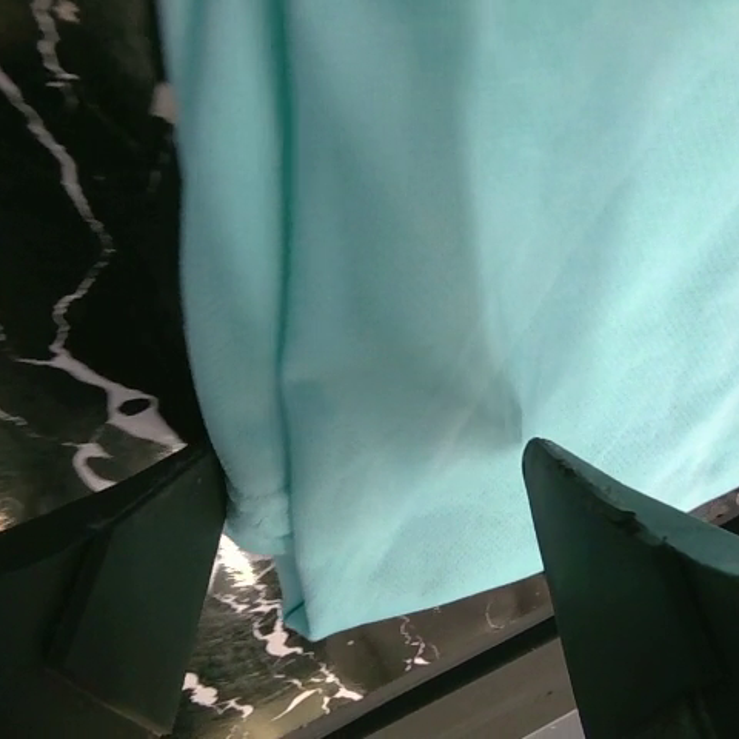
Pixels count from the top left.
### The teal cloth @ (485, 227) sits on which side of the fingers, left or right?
Right.

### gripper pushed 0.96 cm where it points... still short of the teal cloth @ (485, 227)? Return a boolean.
True

